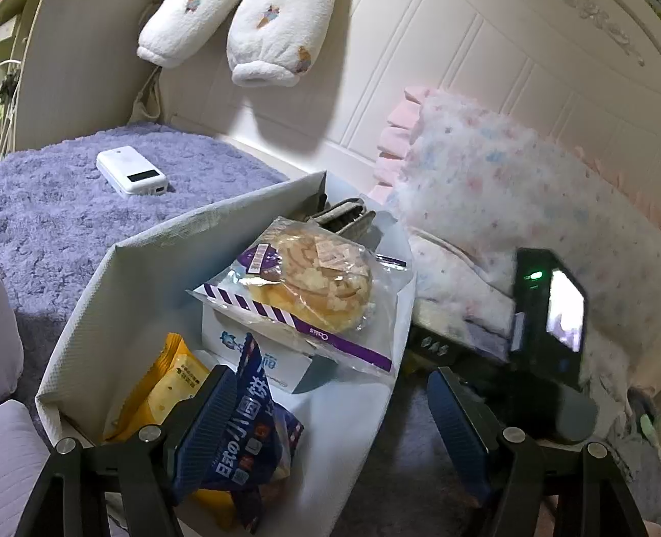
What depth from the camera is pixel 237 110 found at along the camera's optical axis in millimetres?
565

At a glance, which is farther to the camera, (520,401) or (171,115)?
(171,115)

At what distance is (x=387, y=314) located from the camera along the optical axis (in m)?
0.224

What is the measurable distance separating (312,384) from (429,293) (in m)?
0.234

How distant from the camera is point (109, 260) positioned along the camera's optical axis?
0.135 meters

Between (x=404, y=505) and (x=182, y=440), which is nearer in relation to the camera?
(x=182, y=440)

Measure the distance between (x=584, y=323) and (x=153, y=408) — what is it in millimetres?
284

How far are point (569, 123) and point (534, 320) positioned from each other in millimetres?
457

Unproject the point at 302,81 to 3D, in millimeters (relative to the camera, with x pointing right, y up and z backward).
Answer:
(-51, 347, -506)

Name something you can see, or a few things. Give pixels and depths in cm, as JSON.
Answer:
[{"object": "flowered pillow", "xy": [506, 186], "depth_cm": 36.2}, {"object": "orange packet", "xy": [169, 390], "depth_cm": 14.1}, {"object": "white box", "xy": [289, 366], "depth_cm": 20.8}, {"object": "purple-striped wrapper", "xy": [312, 283], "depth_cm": 19.4}, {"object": "white power bank", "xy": [130, 170], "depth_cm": 35.2}, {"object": "dark blue snack packet", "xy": [245, 441], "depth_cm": 12.7}]

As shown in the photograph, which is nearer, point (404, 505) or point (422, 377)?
point (404, 505)

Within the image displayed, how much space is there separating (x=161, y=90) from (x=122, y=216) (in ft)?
1.582

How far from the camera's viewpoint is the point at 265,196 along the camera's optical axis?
10.40 inches

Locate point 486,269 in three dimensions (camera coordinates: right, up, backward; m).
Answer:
(0.220, 0.001, -0.408)

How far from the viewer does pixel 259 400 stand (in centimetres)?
14.2

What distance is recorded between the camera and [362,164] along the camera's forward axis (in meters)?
0.540

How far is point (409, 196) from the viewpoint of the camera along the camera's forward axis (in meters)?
0.435

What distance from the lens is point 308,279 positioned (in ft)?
0.638
